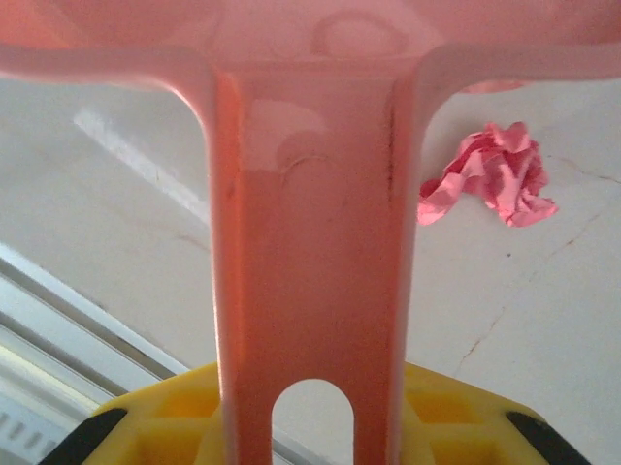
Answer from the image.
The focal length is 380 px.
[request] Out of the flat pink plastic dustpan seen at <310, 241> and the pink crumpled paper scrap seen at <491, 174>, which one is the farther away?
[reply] the pink crumpled paper scrap
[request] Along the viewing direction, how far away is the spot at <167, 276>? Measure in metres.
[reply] 0.202 meters
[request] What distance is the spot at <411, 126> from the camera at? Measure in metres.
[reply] 0.050 meters
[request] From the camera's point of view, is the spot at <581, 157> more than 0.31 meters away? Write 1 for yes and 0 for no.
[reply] 0
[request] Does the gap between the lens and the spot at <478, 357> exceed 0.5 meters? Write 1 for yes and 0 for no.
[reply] 0
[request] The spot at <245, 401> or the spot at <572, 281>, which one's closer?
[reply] the spot at <245, 401>
